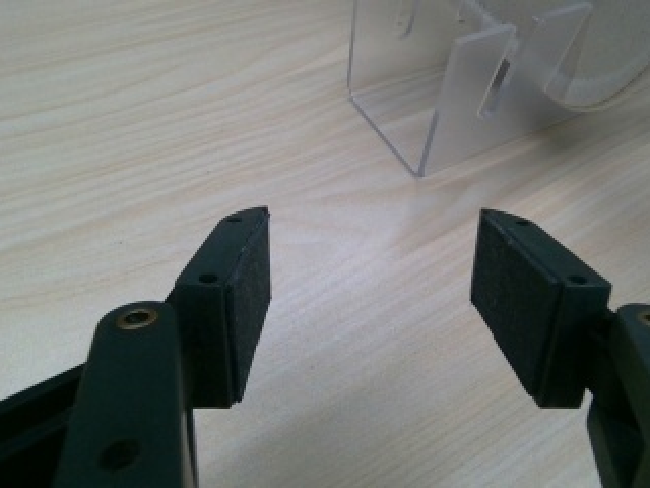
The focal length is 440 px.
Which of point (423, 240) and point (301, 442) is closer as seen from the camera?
point (301, 442)

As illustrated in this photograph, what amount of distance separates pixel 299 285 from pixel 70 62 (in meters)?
0.185

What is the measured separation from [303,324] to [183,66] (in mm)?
166

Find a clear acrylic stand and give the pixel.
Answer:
(453, 92)

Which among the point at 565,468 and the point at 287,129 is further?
the point at 287,129

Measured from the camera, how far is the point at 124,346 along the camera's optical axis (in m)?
0.068

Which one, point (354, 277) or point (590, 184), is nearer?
point (354, 277)

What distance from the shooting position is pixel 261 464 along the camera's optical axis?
0.430ft

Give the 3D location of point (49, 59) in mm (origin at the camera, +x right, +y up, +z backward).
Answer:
(-147, 99, -240)

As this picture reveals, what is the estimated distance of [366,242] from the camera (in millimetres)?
178

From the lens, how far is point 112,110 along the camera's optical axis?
21.8 cm

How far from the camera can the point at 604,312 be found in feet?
0.240

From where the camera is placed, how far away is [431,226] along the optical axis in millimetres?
184

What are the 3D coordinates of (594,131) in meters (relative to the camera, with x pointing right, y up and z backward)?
(0.142, 0.059, -0.224)

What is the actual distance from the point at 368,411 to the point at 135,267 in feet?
0.330

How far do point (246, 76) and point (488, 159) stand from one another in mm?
134

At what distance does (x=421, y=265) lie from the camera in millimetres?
173

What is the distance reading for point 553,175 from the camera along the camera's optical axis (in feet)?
0.669
